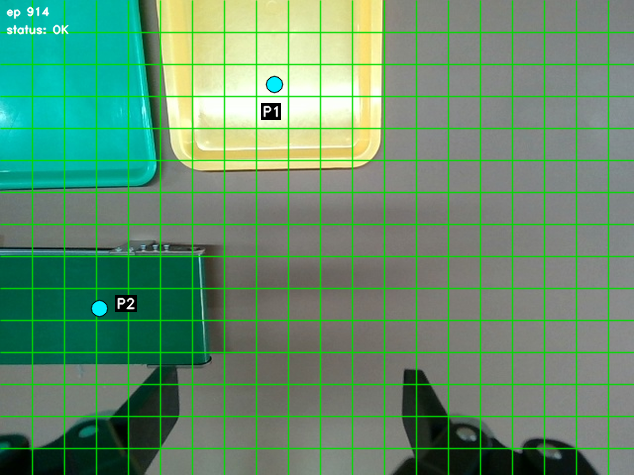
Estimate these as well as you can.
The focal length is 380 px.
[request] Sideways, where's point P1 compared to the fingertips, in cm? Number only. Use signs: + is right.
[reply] -4.5
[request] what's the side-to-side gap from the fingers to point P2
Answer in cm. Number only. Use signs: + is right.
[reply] -26.5
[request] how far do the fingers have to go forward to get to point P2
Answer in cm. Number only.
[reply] 31.6
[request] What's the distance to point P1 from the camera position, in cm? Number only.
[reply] 49.3
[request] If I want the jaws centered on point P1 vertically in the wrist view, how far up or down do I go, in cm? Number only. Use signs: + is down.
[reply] -22.0
